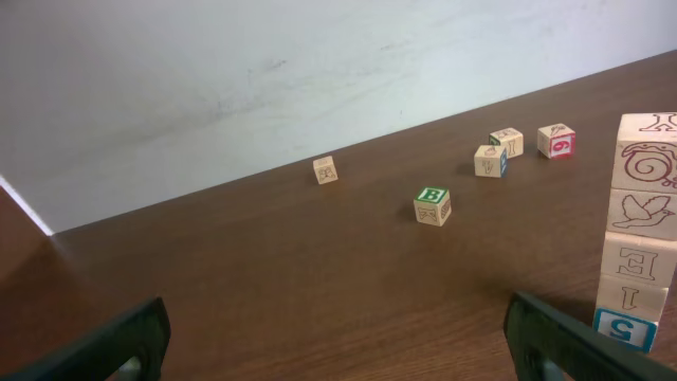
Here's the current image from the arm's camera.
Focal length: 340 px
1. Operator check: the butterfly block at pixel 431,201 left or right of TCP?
Right.
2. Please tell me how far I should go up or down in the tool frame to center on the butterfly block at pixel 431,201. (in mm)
Down 101 mm.
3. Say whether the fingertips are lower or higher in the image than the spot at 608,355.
Higher.
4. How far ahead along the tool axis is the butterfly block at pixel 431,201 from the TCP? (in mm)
Roughly 258 mm.
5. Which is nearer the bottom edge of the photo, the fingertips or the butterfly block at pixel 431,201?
The fingertips.
